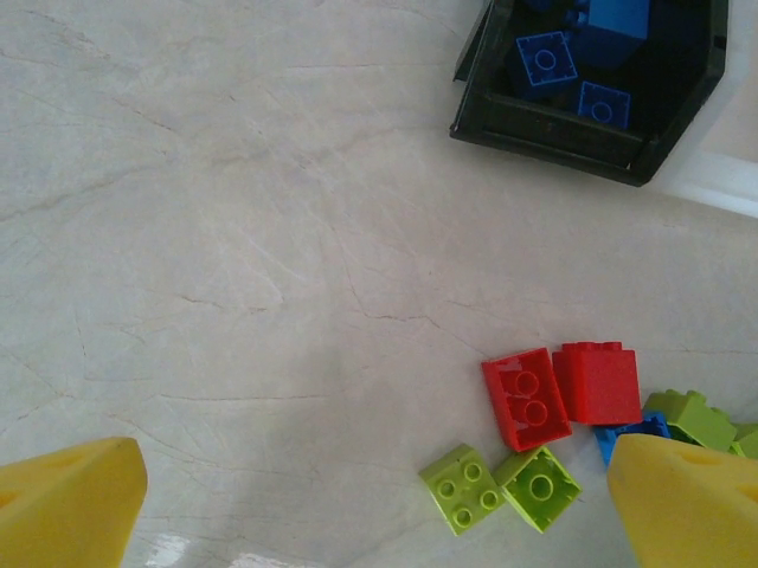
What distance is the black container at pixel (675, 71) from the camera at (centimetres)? 25.1 centimetres
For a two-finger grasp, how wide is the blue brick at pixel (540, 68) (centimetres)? 3.7 centimetres
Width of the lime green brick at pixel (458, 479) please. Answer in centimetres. 3.1 centimetres
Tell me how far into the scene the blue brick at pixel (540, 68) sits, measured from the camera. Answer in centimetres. 27.6 centimetres
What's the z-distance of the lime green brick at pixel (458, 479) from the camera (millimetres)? 238 millimetres
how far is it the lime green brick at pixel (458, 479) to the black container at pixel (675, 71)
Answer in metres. 0.249 metres
